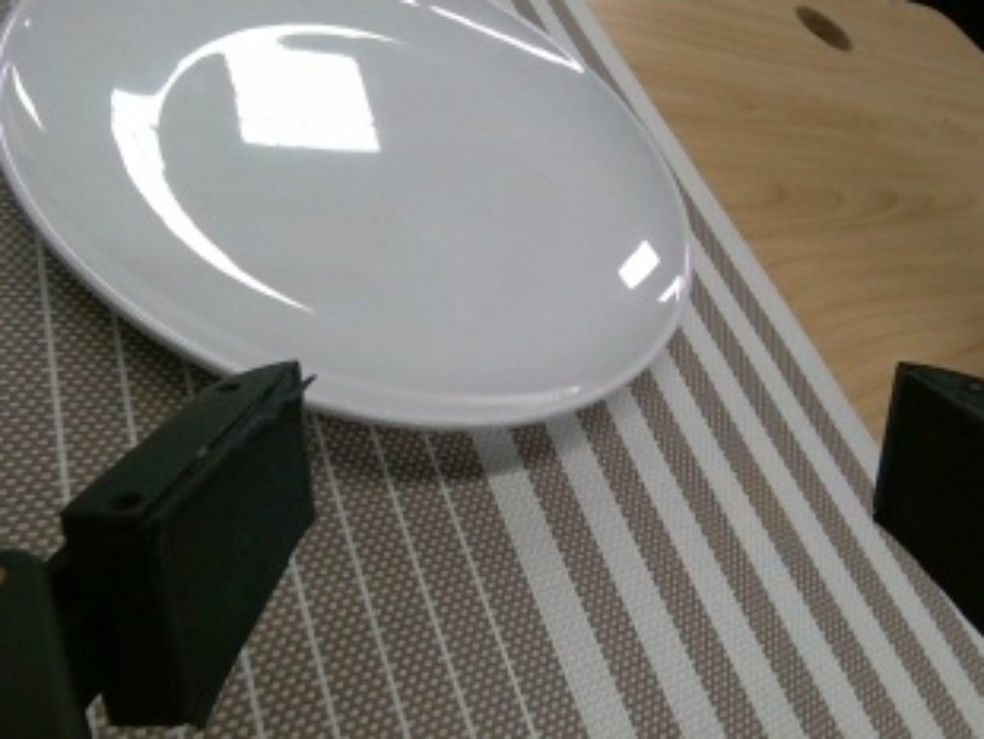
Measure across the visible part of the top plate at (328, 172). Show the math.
Physical size ≈ 19.0 cm
Opposite edges: (20, 202), (680, 202)
Size in the image = 680 − 20 = 660 px
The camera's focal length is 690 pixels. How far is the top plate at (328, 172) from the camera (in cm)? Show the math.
Distance = focal length × physical size ÷ size in the image = 690 × 19.0 ÷ 660 = 19.9 cm
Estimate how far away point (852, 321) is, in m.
0.285
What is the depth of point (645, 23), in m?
0.364
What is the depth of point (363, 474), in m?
0.161
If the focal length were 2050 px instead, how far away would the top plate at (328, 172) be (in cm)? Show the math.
Distance = focal length × physical size ÷ size in the image = 2050 × 19.0 ÷ 660 = 59.0 cm
